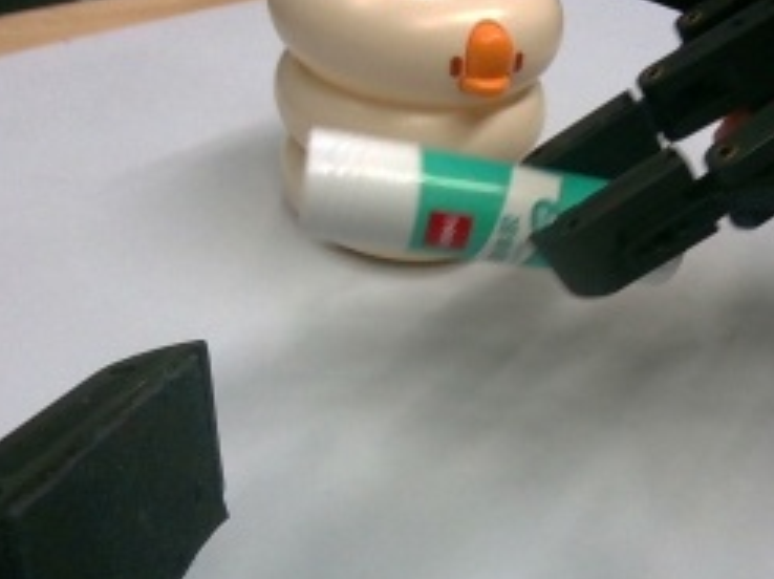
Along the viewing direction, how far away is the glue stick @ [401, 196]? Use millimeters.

154

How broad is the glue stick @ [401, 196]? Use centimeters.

2.4

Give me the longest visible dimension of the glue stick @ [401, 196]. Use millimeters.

58

